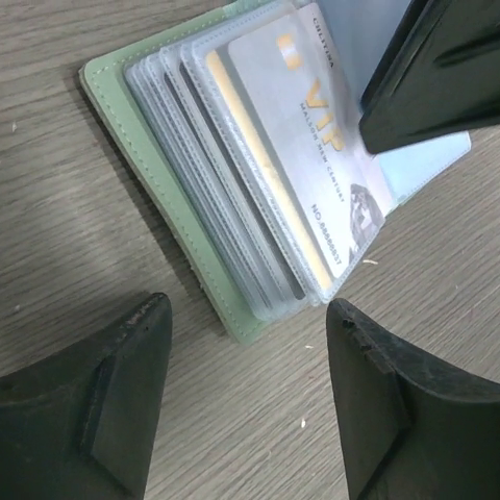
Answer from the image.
The pale VIP credit card at (280, 65) sits 6 in from the camera.
